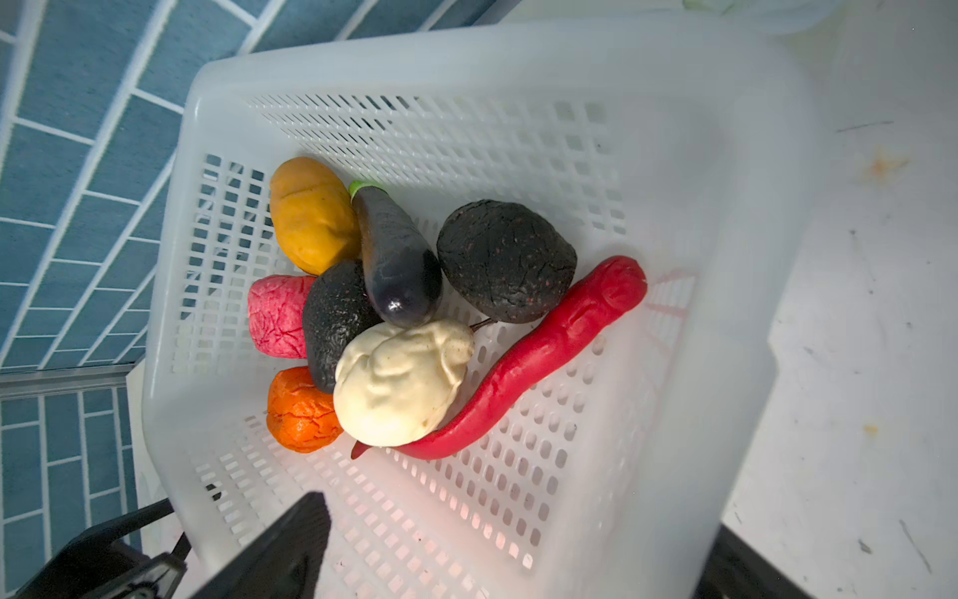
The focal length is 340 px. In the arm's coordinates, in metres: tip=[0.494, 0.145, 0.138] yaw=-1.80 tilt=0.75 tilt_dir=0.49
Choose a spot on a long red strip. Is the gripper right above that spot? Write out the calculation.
Long red strip: pixel (534, 363)
Going straight down, the gripper lands at: (588, 422)
Offset right in the picture: about -0.021 m
Offset up in the picture: about 0.031 m
Picture right, in the arm's axes = (cos(yaw), sin(yaw)) = (cos(-1.80), sin(-1.80)) = (-0.227, -0.974)
Picture up, in the arm's axes = (-sin(yaw), cos(yaw)) = (0.974, -0.227)
Move = offset right * picture right + offset up * picture up = -0.021 * (-0.227, -0.974) + 0.031 * (0.974, -0.227) = (0.035, 0.013) m
New position = tip + move = (0.494, 0.145) + (0.035, 0.013) = (0.529, 0.158) m
Distance to move = sqrt(0.035^2 + 0.013^2) = 0.037 m
Lined up (within 0.02 m)? 0.037 >= 0.02, so no
